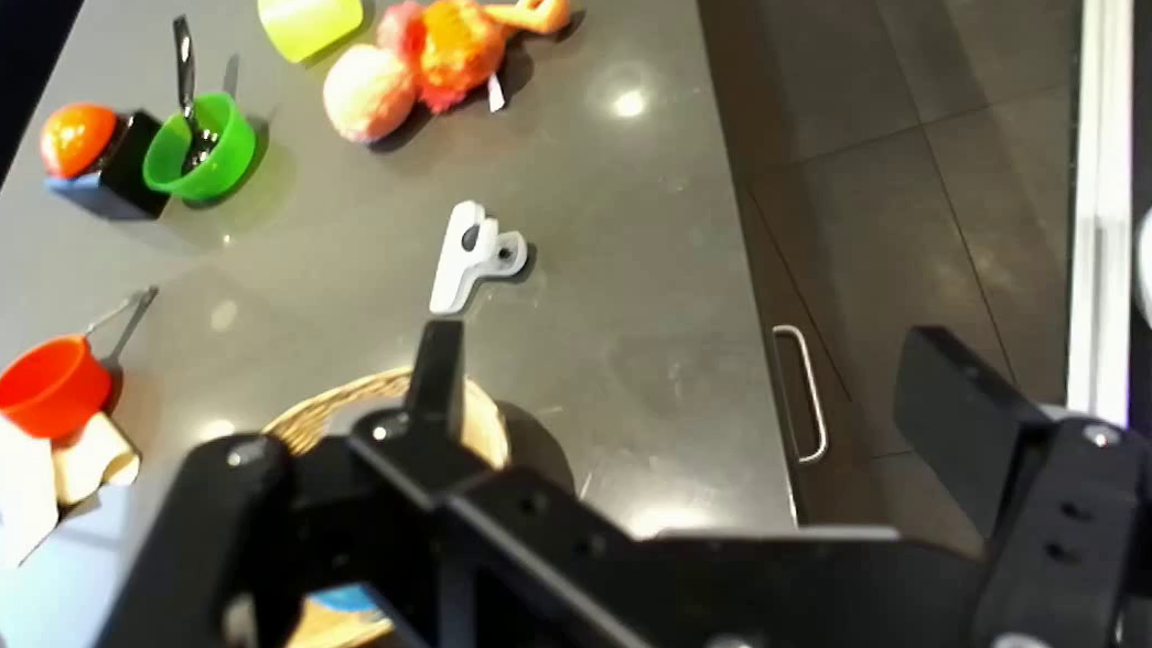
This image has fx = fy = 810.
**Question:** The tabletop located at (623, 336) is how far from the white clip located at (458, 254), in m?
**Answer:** ~0.148 metres

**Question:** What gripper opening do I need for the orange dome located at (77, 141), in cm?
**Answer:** ~8.4 centimetres

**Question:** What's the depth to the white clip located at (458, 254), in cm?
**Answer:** ~59.1 centimetres

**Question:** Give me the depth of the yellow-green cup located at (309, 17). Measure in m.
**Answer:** ~0.801 metres

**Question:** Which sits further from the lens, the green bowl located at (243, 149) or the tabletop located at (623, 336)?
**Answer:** The green bowl

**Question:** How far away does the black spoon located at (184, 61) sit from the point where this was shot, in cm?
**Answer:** ~84.8 centimetres

